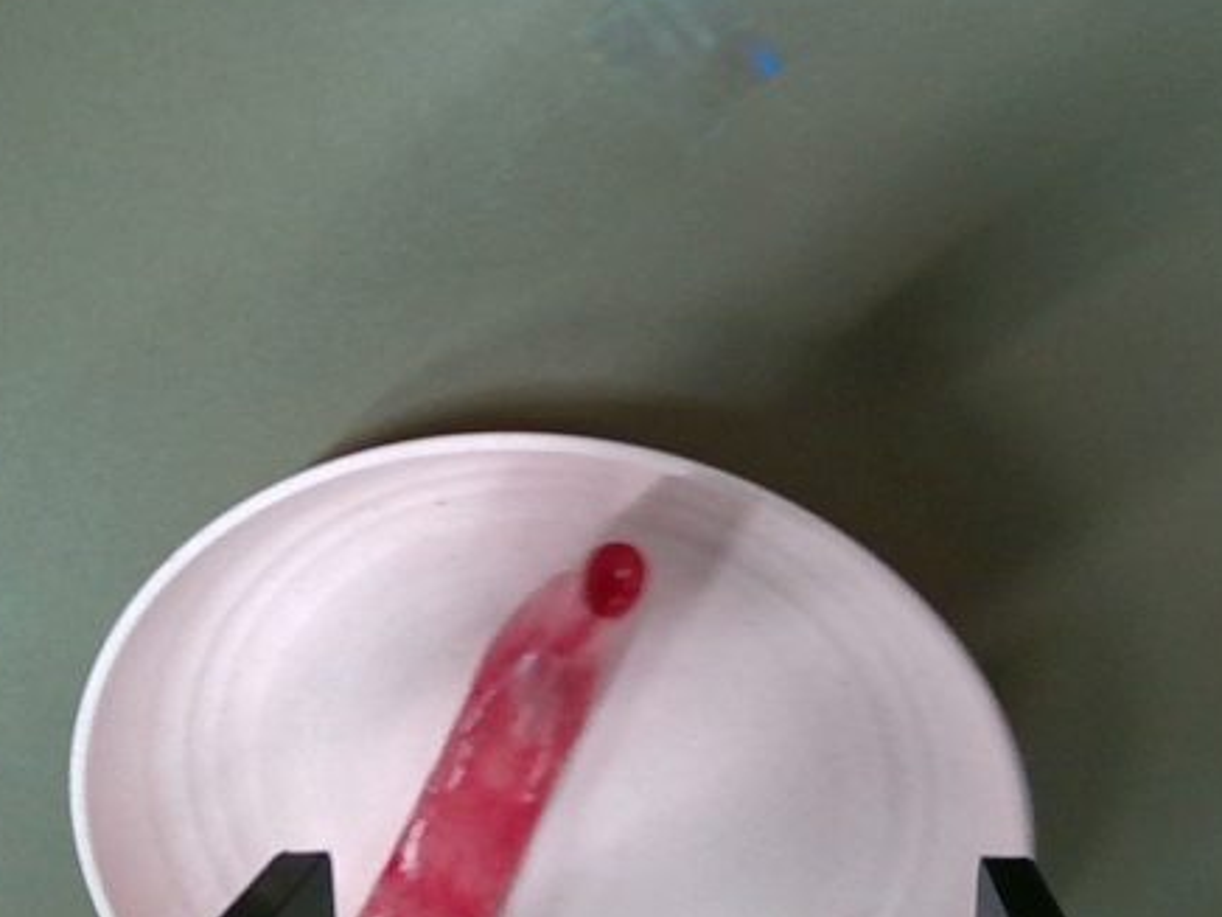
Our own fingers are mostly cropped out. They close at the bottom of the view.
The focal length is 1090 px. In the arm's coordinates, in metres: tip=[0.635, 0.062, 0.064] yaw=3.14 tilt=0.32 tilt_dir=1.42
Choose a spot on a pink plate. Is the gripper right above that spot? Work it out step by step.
Pink plate: pixel (805, 710)
Spot straight below the gripper: (691, 652)
Offset right in the picture: about 0.023 m
Offset up in the picture: about -0.013 m
Picture right, in the arm's axes = (cos(yaw), sin(yaw)) = (cos(3.14), sin(3.14)) = (-1.000, 0.002)
Picture up, in the arm's axes = (-sin(yaw), cos(yaw)) = (-0.002, -1.000)
Move = offset right * picture right + offset up * picture up = 0.023 * (-1.000, 0.002) + (-0.013) * (-0.002, -1.000) = (-0.023, 0.013) m
Goal = tip + move = (0.635, 0.062) + (-0.023, 0.013) = (0.612, 0.075) m
Distance to move = sqrt((-0.023)^2 + 0.013^2) = 0.026 m
Lined up (within 0.02 m)? 0.026 >= 0.02, so no
